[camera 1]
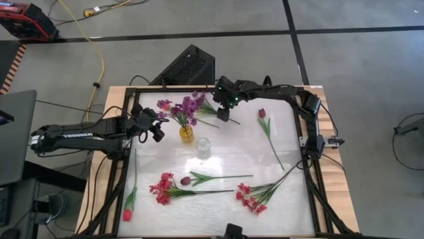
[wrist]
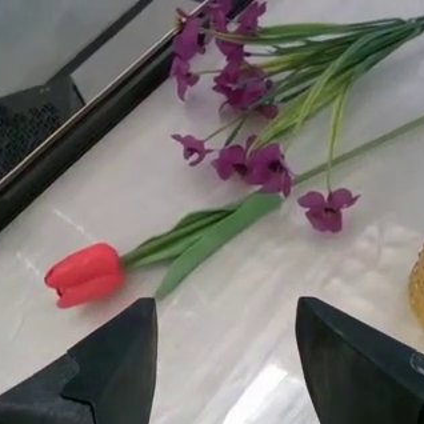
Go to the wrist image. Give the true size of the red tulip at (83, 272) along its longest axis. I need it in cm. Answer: 4.4
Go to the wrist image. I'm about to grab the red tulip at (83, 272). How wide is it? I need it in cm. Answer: 3.1
